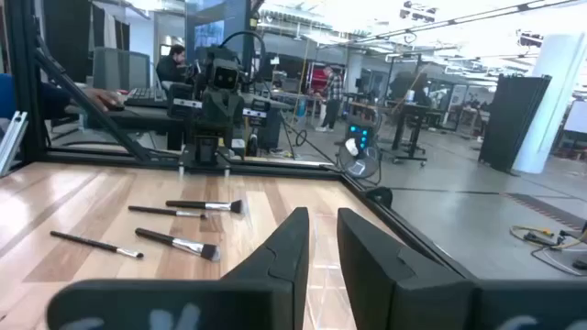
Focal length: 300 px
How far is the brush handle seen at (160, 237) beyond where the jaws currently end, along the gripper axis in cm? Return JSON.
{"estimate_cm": 27.0}
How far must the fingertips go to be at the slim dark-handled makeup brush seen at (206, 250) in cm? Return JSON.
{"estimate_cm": 34.7}
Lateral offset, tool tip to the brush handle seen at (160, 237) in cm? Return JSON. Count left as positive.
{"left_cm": 20.5}
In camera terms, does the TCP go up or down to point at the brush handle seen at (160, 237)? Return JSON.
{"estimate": "down"}
